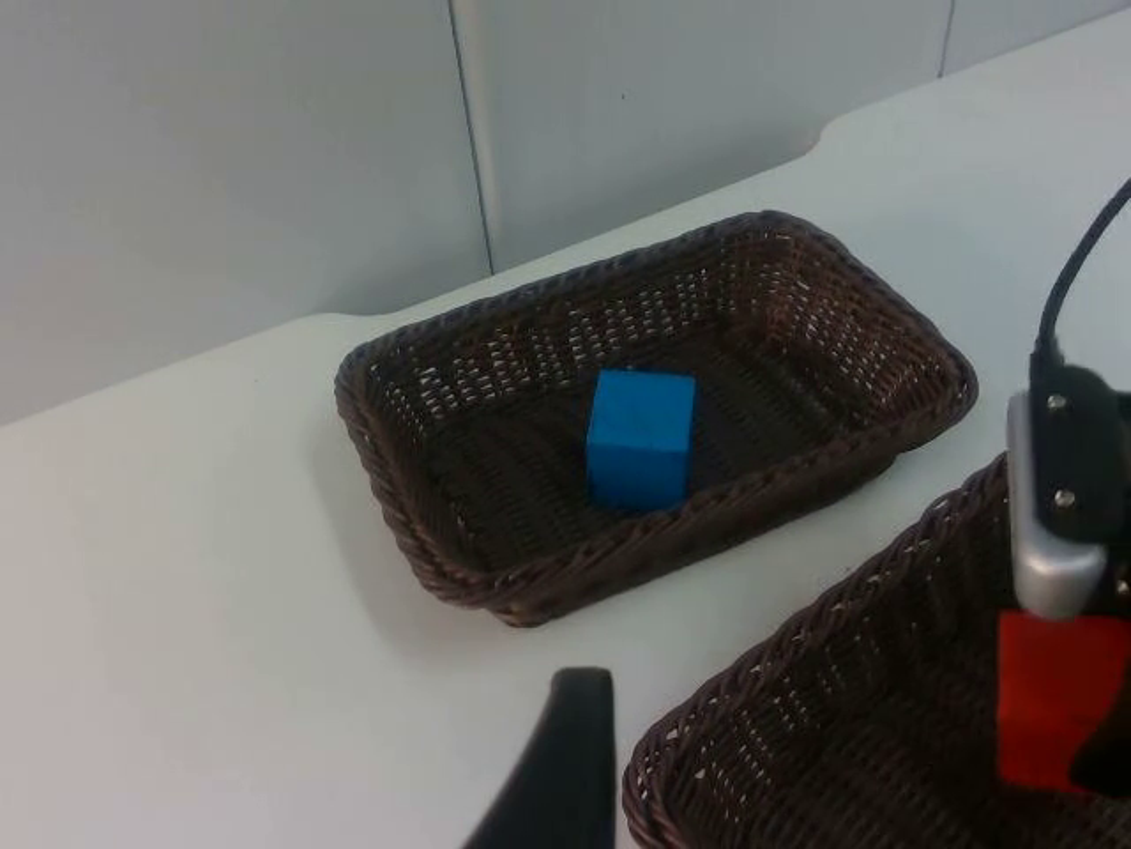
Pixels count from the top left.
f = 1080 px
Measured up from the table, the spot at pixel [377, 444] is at 70 mm.
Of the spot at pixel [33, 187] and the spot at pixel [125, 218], the spot at pixel [33, 187] is higher.
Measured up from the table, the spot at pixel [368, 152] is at 97 mm.
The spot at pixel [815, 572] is 0 mm above the table.
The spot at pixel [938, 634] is 19 mm above the table.
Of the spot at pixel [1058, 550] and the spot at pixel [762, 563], the spot at pixel [1058, 550] is higher.
